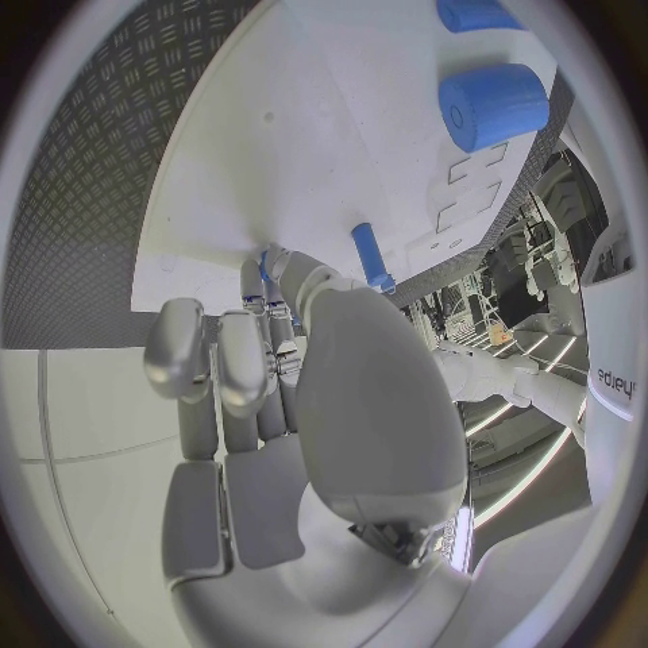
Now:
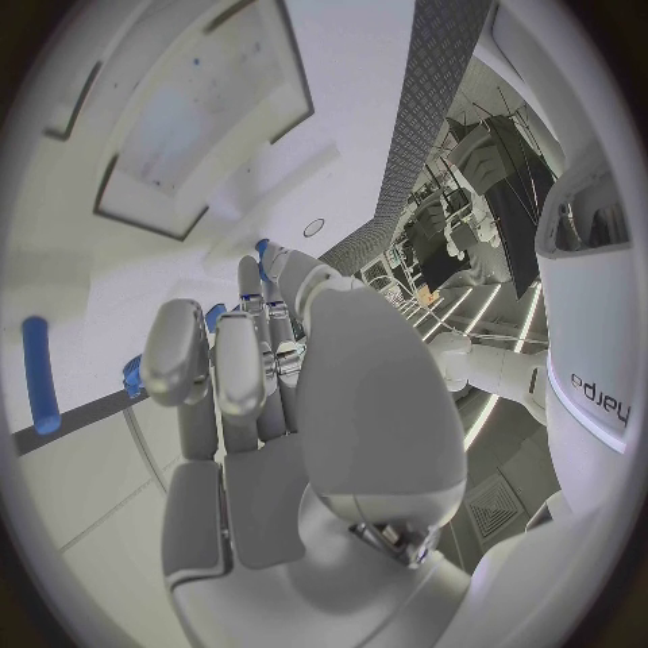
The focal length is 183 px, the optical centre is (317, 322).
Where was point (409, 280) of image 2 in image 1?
[484, 312]
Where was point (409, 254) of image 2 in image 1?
[487, 284]
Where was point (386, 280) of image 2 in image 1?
[461, 307]
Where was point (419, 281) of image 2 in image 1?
[493, 316]
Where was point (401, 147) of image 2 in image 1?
[516, 188]
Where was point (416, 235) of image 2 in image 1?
[496, 264]
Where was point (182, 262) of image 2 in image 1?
[407, 218]
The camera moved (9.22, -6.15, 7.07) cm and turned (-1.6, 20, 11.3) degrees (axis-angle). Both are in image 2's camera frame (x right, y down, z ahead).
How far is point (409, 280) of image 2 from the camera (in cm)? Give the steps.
Same point in image 1: (484, 312)
Lens distortion: too large to triangulate
Depth ≈ 278.9 cm
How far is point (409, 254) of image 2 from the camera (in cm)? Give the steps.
Same point in image 1: (487, 284)
Lens distortion: too large to triangulate
Depth ≈ 256.4 cm
